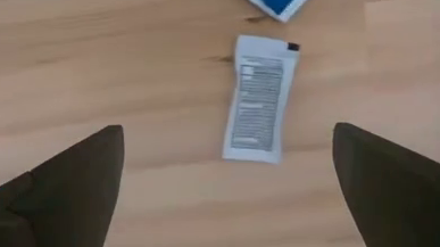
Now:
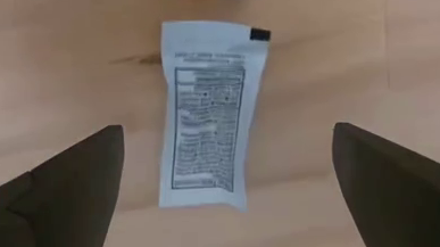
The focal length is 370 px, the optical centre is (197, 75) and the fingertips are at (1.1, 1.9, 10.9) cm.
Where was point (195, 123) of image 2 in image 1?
[251, 101]
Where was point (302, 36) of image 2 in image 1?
[317, 52]
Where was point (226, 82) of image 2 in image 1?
[271, 76]
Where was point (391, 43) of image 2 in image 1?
[371, 60]
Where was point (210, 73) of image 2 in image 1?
[262, 69]
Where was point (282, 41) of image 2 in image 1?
[305, 53]
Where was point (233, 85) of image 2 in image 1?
[275, 78]
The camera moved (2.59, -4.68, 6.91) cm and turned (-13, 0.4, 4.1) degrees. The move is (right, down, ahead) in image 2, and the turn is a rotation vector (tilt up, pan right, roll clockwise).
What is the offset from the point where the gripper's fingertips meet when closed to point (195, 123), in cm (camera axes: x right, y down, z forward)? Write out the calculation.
In image 1: (251, 101)
Lens distortion: small
Without the rotation = (251, 101) rotated by (13, -0.4, -4.1) degrees = (248, 13)
Shift in y = 13 - 123 = -110 px
Pixels from centre = 13 - 75 = -62 px
Depth = (focal length * move down - pixels from centre * move ahead) / shift = (370 * (-4.68) - (-62) * 6.91) / (-110) = (-1731.6 - (-428.42)) / (-110) = -1303.18 / (-110) = 11.8 cm
Right of the camera = (x - centre x) * depth / focal length = (195 - 197) * 11.8 / 370 = -0.1 cm
Down from the camera = (y - centre y) * depth / focal length = (123 - 75) * 11.8 / 370 = 1.5 cm
From the fingertips = (right, down, depth) - fingertips = (-0.1, 1.5, 11.8) - (1.1, 1.9, 10.9) = (-1.2, -0.4, 0.9) cm
Is that point where the fingertips would close? maybe
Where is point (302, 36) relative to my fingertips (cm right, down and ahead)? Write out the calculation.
In image 1: (317, 52)
Lens distortion: small
Without the rotation = (317, 52) rotated by (13, -0.4, -4.1) degrees = (314, -44)
Shift in y = -44 - 36 = -80 px
Pixels from centre = -44 - 75 = -119 px
Depth = (focal length * move down - pixels from centre * move ahead) / shift = (370 * (-4.68) - (-119) * 6.91) / (-80) = (-1731.6 - (-822.29)) / (-80) = -909.31 / (-80) = 11.4 cm
Right of the camera = (x - centre x) * depth / focal length = (302 - 197) * 11.4 / 370 = 3.2 cm
Down from the camera = (y - centre y) * depth / focal length = (36 - 75) * 11.4 / 370 = -1.2 cm
From the fingertips = (right, down, depth) - fingertips = (3.2, -1.2, 11.4) - (1.1, 1.9, 10.9) = (2.1, -3.1, 0.5) cm
Is that point where the fingertips would close? no
